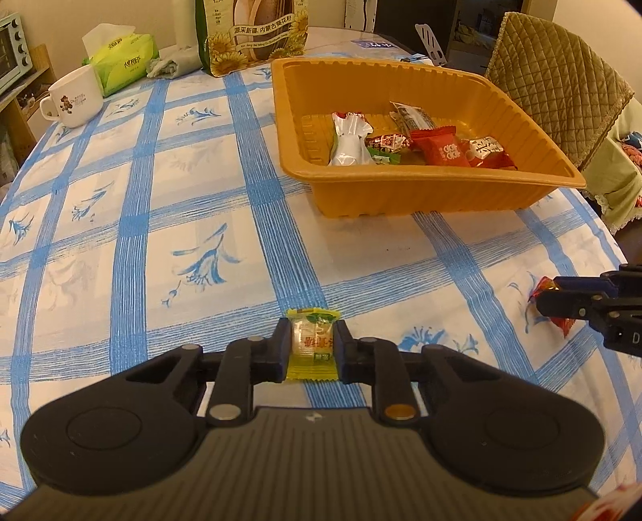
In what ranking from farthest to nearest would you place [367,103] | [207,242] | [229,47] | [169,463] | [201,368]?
1. [229,47]
2. [367,103]
3. [207,242]
4. [201,368]
5. [169,463]

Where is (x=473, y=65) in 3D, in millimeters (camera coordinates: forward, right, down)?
(2474, 1776, -2092)

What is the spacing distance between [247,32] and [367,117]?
0.25 meters

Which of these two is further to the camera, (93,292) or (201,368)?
(93,292)

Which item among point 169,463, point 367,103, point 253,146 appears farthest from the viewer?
point 367,103

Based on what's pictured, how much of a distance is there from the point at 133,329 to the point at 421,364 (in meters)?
0.17

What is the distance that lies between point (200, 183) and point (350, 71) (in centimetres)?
20.2

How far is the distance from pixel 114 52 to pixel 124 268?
469mm

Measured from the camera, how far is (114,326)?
167mm

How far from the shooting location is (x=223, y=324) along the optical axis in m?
0.17

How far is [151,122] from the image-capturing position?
31.8cm

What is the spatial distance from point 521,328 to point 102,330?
0.30 meters

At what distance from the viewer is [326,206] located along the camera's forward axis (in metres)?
0.21

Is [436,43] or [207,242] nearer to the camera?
[207,242]

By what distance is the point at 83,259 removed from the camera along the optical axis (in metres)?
0.20

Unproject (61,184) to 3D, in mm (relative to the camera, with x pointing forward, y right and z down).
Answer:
(255, -300, -82)

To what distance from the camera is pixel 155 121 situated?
319mm

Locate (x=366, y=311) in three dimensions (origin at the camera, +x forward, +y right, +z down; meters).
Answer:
(0.183, 0.033, 0.036)

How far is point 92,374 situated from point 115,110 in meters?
0.41

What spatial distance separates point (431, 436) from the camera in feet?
0.16

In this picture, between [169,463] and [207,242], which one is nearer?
[169,463]

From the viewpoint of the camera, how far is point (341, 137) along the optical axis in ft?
0.82

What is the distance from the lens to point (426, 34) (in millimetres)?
381
